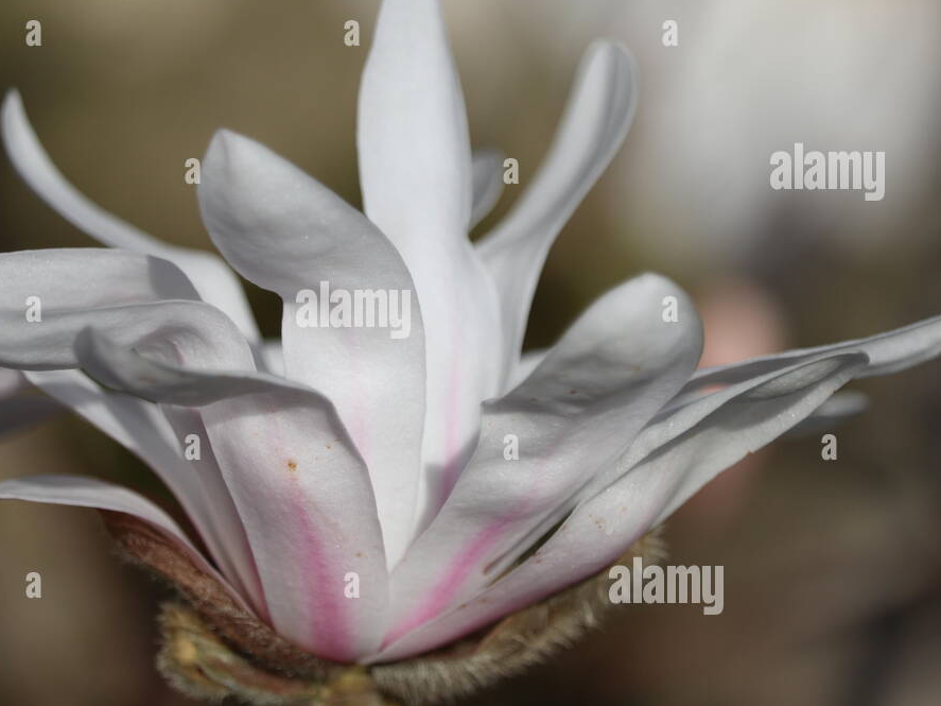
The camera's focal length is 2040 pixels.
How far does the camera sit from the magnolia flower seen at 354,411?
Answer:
It's roughly 13.6 cm from the lens.
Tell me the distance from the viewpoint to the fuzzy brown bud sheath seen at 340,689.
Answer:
13.9 cm from the camera.
